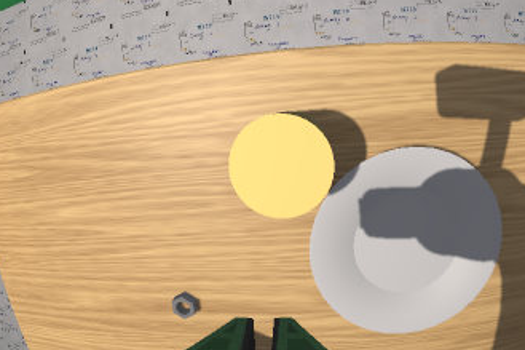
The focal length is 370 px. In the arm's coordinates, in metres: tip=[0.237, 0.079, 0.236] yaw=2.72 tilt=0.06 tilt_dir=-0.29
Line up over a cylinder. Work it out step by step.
Cylinder: pixel (281, 165)
Going straight down, the gripper lands at: (293, 198)
Offset right in the picture ≈ -0.001 m
Offset up in the picture ≈ 0.037 m
Picture right, in the arm's axes = (cos(yaw), sin(yaw)) = (cos(2.72), sin(2.72)) = (-0.912, 0.409)
Picture up, in the arm's axes = (-sin(yaw), cos(yaw)) = (-0.409, -0.912)
Move = offset right × picture right + offset up × picture up = -0.001 × (-0.912, 0.409) + 0.037 × (-0.409, -0.912) = (-0.014, -0.034) m
Goal = tip + move = (0.237, 0.079) + (-0.014, -0.034) = (0.223, 0.045) m
Length of the move = √((-0.014)² + (-0.034)²) = 0.037 m
Already lined up (within 0.02 m)? 0.037 ≥ 0.02, so no
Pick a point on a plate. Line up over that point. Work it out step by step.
Plate: pixel (406, 240)
Going straight down, the gripper lands at: (293, 198)
Offset right in the picture ≈ 0.086 m
Offset up in the picture ≈ -0.033 m
Picture right, in the arm's axes = (cos(yaw), sin(yaw)) = (cos(2.72), sin(2.72)) = (-0.912, 0.409)
Picture up, in the arm's axes = (-sin(yaw), cos(yaw)) = (-0.409, -0.912)
Move = offset right × picture right + offset up × picture up = 0.086 × (-0.912, 0.409) + (-0.033) × (-0.409, -0.912) = (-0.065, 0.065) m
Goal = tip + move = (0.237, 0.079) + (-0.065, 0.065) = (0.172, 0.144) m
Length of the move = √((-0.065)² + 0.065²) = 0.092 m
Already lined up (within 0.02 m)? 0.092 ≥ 0.02, so no
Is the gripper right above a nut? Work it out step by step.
Nut: pixel (181, 309)
Going straight down, the gripper lands at: (293, 198)
Offset right in the picture ≈ -0.098 m
Offset up in the picture ≈ -0.097 m
Picture right, in the arm's axes = (cos(yaw), sin(yaw)) = (cos(2.72), sin(2.72)) = (-0.912, 0.409)
Picture up, in the arm's axes = (-sin(yaw), cos(yaw)) = (-0.409, -0.912)
Move = offset right × picture right + offset up × picture up = -0.098 × (-0.912, 0.409) + (-0.097) × (-0.409, -0.912) = (0.129, 0.048) m
Goal = tip + move = (0.237, 0.079) + (0.129, 0.048) = (0.366, 0.127) m
Length of the move = √(0.129² + 0.048²) = 0.138 m
Lined up (within 0.02 m)? 0.138 ≥ 0.02, so no
